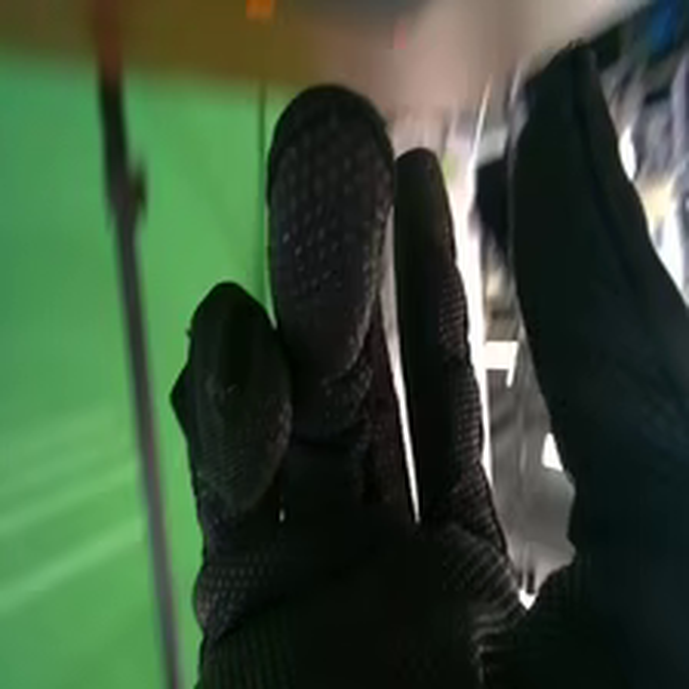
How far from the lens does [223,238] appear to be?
3.848 feet

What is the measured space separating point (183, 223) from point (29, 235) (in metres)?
0.362

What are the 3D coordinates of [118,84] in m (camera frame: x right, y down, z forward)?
(-0.222, -0.140, 0.333)

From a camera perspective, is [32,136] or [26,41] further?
[32,136]

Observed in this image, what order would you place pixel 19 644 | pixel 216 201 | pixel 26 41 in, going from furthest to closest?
pixel 216 201, pixel 19 644, pixel 26 41

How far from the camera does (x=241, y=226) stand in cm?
122.4

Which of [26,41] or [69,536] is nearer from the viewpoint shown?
[26,41]

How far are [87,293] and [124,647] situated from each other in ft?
1.830

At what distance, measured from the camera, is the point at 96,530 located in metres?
0.925

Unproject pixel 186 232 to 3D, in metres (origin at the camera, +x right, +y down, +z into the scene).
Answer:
(-0.509, -0.194, 1.088)

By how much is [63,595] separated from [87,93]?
2.447 feet

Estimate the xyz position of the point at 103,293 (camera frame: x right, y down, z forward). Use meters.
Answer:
(-0.673, -0.075, 0.948)

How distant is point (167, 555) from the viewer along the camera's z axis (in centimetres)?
36.0

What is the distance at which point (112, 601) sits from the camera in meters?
0.942

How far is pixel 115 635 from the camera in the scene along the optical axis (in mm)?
945

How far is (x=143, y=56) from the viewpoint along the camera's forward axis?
12.06 inches

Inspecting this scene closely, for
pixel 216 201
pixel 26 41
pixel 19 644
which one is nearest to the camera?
pixel 26 41

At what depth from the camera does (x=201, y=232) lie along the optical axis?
3.685ft

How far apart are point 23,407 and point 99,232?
30.2cm

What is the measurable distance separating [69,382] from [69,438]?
0.081 meters

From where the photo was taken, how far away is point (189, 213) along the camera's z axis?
109.8 cm

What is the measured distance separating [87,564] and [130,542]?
99 millimetres

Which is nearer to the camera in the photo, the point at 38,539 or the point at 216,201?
the point at 38,539
